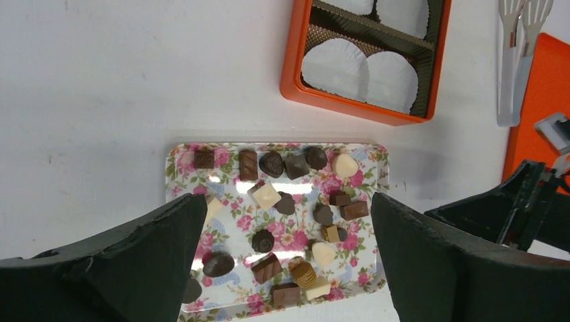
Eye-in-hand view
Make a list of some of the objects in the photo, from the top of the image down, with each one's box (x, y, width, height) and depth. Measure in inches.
- orange box: [280, 0, 171, 125], 14.9 in
- orange tray: [280, 0, 171, 125], 13.4 in
- floral tray: [165, 143, 224, 179], 13.4 in
- dark chocolate candy: [306, 147, 22, 23], 14.6 in
- dark chocolate candy: [239, 150, 19, 31], 13.7 in
- dark chocolate candy: [194, 151, 20, 18], 13.1 in
- dark chocolate candy: [259, 152, 25, 26], 14.0 in
- white chocolate candy: [332, 154, 27, 24], 15.3 in
- dark chocolate candy: [284, 155, 25, 25], 14.3 in
- white chocolate candy: [252, 183, 30, 28], 13.8 in
- dark chocolate candy: [274, 192, 21, 23], 14.3 in
- dark chocolate candy: [341, 201, 28, 20], 15.7 in
- dark chocolate candy: [313, 205, 20, 20], 15.0 in
- dark chocolate candy: [252, 229, 22, 24], 14.1 in
- white chocolate candy: [312, 242, 24, 26], 15.1 in
- dark chocolate candy: [203, 252, 32, 26], 13.5 in
- dark chocolate candy: [251, 254, 31, 30], 14.2 in
- white chocolate candy: [304, 276, 27, 25], 15.0 in
- dark chocolate candy: [271, 282, 30, 25], 14.4 in

